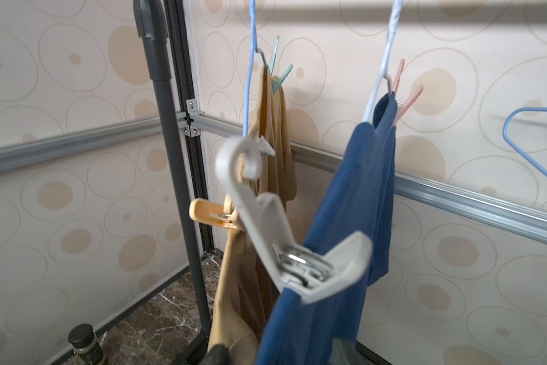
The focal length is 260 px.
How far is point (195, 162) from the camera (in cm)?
74.6
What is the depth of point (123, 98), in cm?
56.0
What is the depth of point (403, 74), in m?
0.376
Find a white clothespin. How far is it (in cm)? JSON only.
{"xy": [316, 275], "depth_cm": 8.8}
